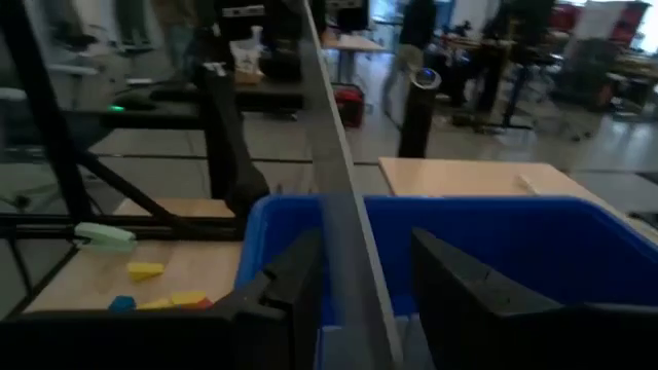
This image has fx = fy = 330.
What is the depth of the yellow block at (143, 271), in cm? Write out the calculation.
Physical span ~ 6.3 cm
Opposite edges: (129, 271), (162, 271)
Span in pixels = 162 - 129 = 33 px
Depth = focal length * physical span / span in pixels = 330 * 6.3 / 33 = 63.0 cm
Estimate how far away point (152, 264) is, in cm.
69.4
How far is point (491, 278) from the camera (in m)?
0.07
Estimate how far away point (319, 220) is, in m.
0.53
